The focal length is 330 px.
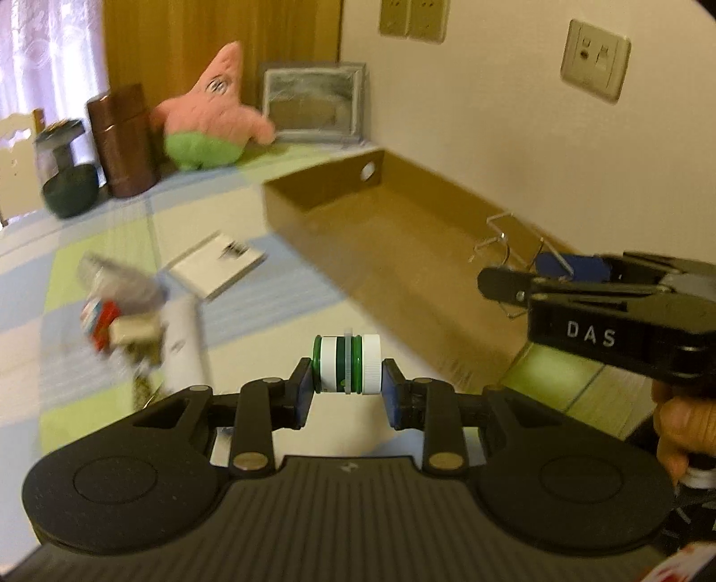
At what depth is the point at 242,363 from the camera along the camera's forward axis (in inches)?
10.79

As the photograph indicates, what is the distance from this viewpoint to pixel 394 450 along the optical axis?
0.225m

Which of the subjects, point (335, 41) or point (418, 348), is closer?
point (418, 348)

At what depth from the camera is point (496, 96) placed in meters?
0.392

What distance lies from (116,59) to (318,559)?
2.278ft

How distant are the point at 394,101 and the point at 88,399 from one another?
65.6 centimetres

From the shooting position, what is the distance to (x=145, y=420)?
7.2 centimetres

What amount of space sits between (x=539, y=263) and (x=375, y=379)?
0.489ft

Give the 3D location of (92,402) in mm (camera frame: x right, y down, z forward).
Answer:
(-231, 106, 221)

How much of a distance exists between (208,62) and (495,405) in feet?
2.262

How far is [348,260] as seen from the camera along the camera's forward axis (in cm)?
29.5

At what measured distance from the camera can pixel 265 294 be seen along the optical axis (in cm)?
33.5

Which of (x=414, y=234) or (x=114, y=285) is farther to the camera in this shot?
(x=414, y=234)

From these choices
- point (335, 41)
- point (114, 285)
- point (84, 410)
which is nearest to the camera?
point (84, 410)

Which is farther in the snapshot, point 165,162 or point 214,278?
point 165,162

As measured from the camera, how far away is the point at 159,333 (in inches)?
10.39

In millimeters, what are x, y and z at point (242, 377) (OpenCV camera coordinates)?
(-89, 78, 264)

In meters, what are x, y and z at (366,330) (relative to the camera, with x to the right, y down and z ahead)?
(0.017, 0.043, 0.310)

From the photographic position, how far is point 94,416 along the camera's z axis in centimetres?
21.2

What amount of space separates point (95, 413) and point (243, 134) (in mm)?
488

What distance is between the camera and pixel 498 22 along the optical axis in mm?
323

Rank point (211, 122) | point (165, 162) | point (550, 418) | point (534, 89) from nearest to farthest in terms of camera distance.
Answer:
point (550, 418) < point (534, 89) < point (211, 122) < point (165, 162)

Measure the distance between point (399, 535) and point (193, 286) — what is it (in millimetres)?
339
